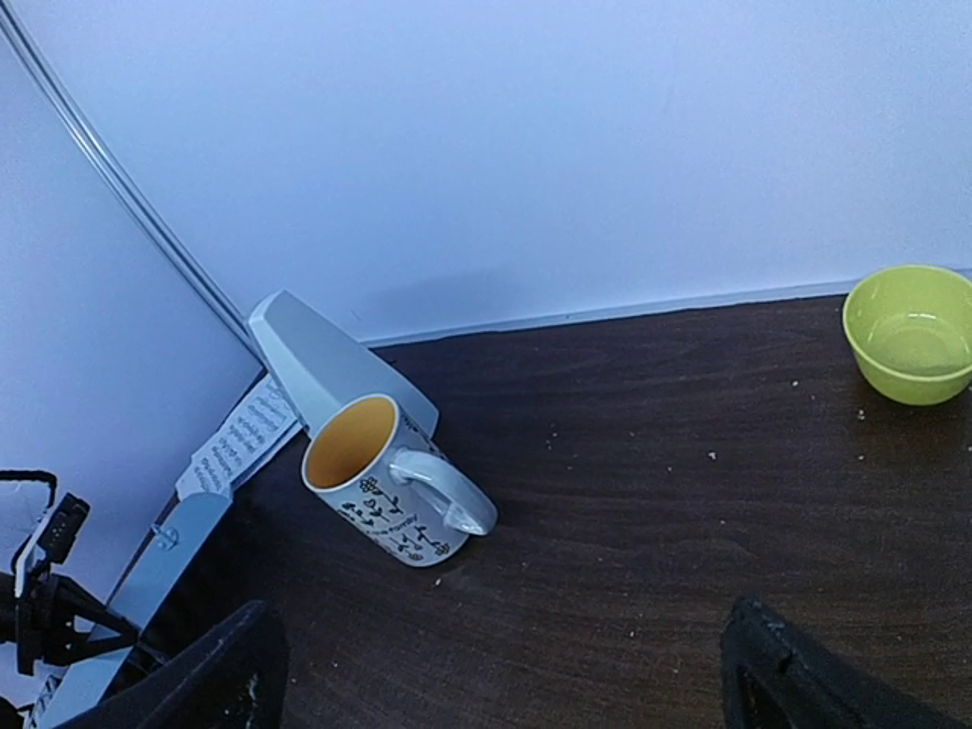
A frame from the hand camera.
(1) Would the bowl at pixel (908, 312) be on the left or right hand side of a person facing the camera head-on?
[A] right
[B] left
Solution: [B] left
(2) Suppose the image is mirrored across its vertical midline. Is the bowl at pixel (908, 312) then right or left of centre?
[A] left
[B] right
Solution: [A] left
